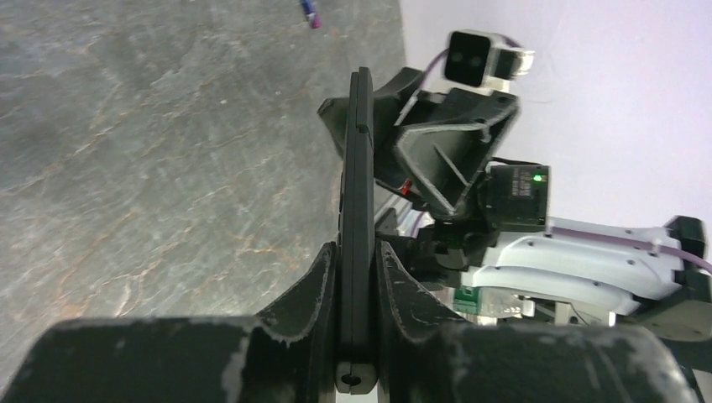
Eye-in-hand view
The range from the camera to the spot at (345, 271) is one hundred eleven millimetres.
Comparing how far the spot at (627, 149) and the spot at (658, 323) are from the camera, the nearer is the spot at (658, 323).
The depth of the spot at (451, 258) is three hundred ninety-five millimetres.
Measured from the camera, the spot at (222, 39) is two hundred ninety-five millimetres away.
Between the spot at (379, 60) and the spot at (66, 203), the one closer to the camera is the spot at (66, 203).
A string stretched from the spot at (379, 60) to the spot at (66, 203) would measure four hundred seventy-two millimetres.
